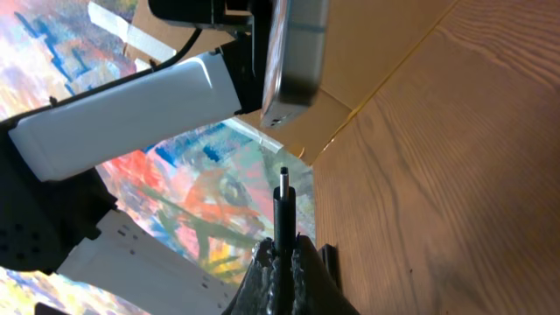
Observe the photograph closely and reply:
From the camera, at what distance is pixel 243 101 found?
22.9cm

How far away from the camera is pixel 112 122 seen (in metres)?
0.221

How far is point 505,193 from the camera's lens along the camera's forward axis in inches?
12.06

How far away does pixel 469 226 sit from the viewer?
1.062 ft

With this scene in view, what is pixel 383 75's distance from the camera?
706 millimetres

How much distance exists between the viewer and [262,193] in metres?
0.947

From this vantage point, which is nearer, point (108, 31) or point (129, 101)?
point (129, 101)

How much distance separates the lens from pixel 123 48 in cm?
73.3

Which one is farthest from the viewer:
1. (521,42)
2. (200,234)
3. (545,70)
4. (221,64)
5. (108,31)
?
(200,234)

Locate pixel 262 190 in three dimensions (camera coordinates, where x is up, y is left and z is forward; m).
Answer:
(-0.113, 0.050, 0.941)

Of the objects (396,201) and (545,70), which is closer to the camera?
(545,70)

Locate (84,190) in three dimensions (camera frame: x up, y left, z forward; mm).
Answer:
(-33, 183, 268)

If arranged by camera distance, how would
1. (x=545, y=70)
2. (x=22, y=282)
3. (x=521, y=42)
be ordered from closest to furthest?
(x=545, y=70), (x=521, y=42), (x=22, y=282)

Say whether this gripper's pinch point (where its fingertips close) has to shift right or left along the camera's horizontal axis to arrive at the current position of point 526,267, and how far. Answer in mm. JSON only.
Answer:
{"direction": "right", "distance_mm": 227}

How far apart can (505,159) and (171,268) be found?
392mm

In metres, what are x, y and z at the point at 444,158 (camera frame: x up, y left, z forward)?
(-0.004, -0.241, 0.405)

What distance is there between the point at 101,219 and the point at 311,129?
609 millimetres

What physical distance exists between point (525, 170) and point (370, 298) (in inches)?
9.76

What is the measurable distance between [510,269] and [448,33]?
0.472 m

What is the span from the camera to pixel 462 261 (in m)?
0.310

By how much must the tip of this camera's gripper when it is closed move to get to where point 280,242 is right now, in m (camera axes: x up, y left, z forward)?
(0.008, -0.001, -0.008)

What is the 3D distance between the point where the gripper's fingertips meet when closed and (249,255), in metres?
1.080

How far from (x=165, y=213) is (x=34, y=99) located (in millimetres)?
531

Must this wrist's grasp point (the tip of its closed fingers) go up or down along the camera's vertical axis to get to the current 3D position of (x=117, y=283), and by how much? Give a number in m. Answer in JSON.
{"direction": "down", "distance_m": 0.083}

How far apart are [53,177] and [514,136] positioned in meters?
0.471

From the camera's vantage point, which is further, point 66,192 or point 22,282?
point 22,282

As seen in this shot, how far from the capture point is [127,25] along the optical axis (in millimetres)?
694
